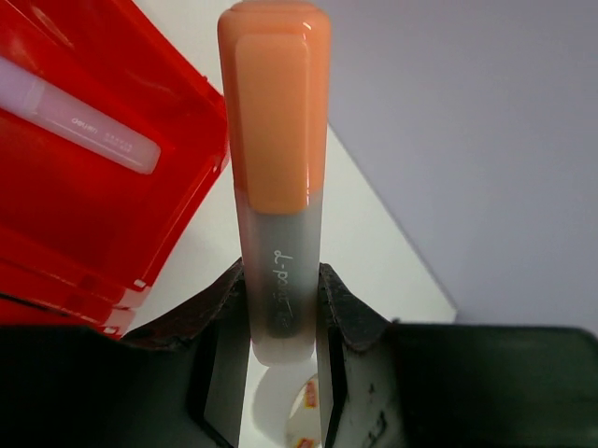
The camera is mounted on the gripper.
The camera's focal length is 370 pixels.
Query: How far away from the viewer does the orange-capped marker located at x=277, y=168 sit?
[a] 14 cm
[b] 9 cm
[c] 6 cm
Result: b
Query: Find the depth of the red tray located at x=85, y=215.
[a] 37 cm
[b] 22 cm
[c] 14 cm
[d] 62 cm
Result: b
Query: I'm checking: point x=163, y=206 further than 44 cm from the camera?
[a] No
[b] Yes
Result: a
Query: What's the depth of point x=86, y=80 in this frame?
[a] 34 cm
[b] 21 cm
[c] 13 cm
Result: b
